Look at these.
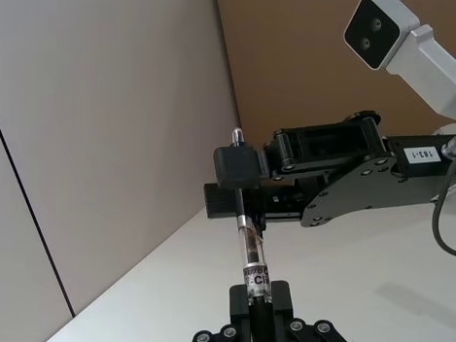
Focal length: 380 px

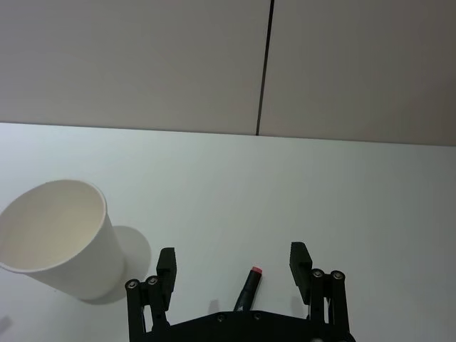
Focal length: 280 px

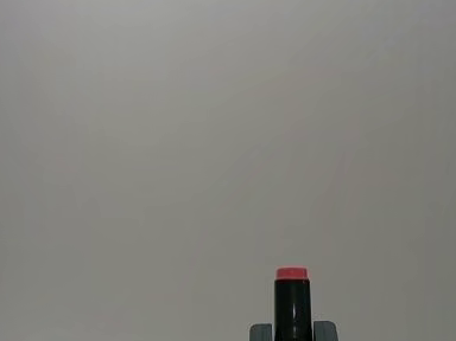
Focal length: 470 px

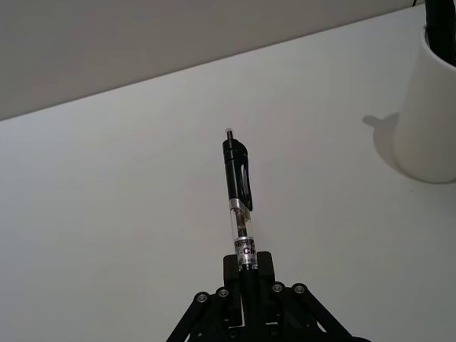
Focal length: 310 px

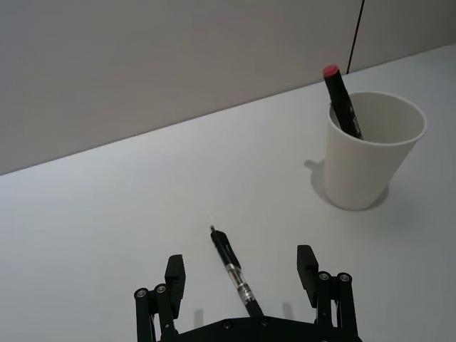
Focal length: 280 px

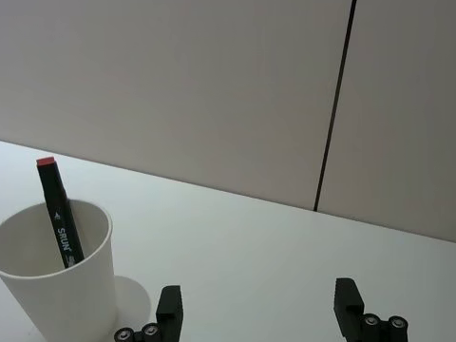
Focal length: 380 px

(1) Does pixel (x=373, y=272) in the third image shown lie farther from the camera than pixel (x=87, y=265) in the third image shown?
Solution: No.
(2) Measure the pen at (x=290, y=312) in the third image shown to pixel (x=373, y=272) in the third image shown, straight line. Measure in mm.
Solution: ~237 mm.
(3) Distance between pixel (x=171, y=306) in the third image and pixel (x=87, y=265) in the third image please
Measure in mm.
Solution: ~131 mm.
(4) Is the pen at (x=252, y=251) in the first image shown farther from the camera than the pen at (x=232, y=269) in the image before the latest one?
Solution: No.
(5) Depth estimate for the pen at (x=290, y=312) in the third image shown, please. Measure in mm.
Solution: ~151 mm.
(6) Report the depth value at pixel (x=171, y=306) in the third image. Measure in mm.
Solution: ~488 mm.
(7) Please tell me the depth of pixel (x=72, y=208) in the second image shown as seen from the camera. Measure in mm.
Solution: ~279 mm.
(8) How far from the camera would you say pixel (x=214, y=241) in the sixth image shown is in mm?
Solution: ~453 mm.
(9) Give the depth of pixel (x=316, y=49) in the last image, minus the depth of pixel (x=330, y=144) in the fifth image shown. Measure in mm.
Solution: 106 mm.
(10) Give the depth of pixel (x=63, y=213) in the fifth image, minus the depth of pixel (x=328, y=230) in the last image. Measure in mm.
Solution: -117 mm.
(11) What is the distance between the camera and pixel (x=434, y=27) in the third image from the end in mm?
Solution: ~197 mm.
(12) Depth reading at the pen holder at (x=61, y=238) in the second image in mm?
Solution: ~289 mm.
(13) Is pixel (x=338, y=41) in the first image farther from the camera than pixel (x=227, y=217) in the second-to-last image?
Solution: Yes.
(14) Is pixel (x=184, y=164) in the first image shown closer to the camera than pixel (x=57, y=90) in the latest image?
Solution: No.
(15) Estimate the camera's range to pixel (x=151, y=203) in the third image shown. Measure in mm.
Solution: ~509 mm.
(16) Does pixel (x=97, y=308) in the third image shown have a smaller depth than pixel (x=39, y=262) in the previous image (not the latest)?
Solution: No.
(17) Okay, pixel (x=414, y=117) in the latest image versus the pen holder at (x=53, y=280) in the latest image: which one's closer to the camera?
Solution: The pen holder at (x=53, y=280) in the latest image.
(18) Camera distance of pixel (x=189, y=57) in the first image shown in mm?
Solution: ~808 mm.
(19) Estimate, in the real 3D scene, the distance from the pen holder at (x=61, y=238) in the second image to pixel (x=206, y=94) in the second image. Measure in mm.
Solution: ~265 mm.
